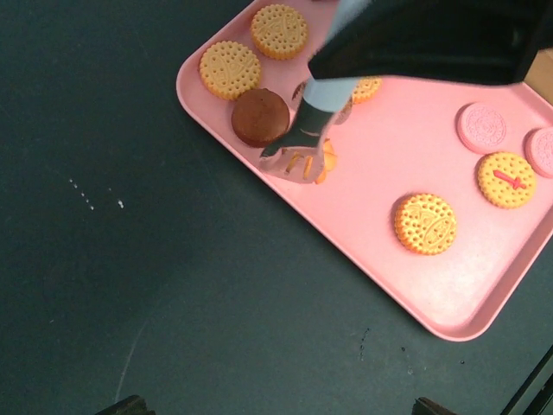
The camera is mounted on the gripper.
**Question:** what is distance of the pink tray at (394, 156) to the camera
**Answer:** 305 millimeters

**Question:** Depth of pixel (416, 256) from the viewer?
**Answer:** 289 millimeters

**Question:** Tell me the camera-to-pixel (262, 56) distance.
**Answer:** 311 millimeters

